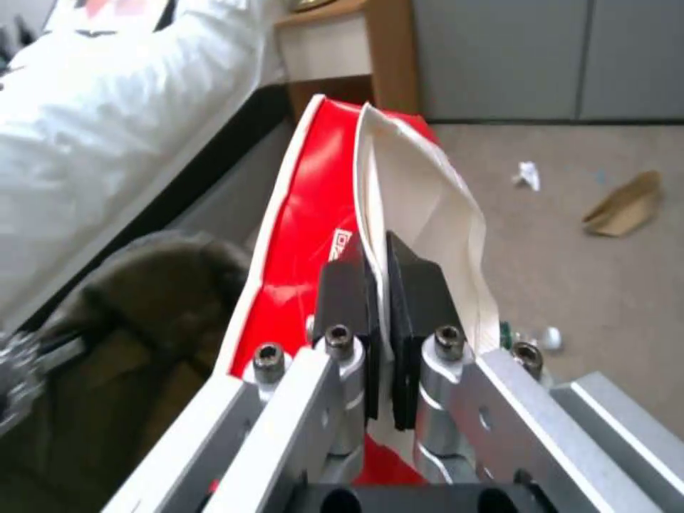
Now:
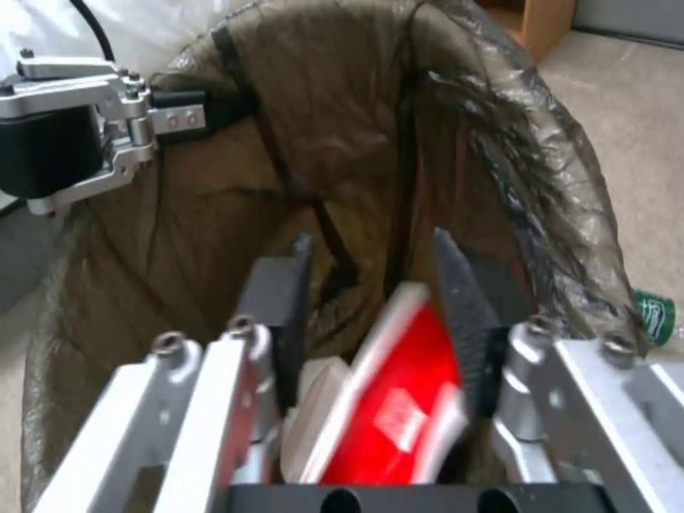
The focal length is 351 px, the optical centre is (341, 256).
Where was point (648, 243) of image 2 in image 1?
[494, 281]
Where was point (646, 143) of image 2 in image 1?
[484, 202]
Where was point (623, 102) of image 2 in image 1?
[464, 173]
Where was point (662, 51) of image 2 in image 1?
[484, 128]
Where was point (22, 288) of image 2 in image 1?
out of view
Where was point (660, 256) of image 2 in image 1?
[503, 289]
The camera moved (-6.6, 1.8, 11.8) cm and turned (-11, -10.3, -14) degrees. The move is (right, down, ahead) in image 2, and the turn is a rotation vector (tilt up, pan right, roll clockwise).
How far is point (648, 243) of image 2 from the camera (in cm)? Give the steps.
Same point in image 1: (494, 281)
Lens distortion: small
Without the rotation = (494, 281) rotated by (11, 10.3, 14) degrees = (571, 261)
Shift in x = 571 - 648 = -77 px
Pixels from centre = 571 - 341 = 230 px
Depth = (focal length * move right - pixels from centre * move ahead) / shift = (351 * (-6.6) - 230 * 11.8) / (-77) = (-2316.6 - 2714) / (-77) = -5030.6 / (-77) = 65.3 cm
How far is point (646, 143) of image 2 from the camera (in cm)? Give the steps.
Same point in image 1: (484, 202)
Lens distortion: small, but non-square pixels can throw off triangulation
Depth by eye ≈ 80.4 cm
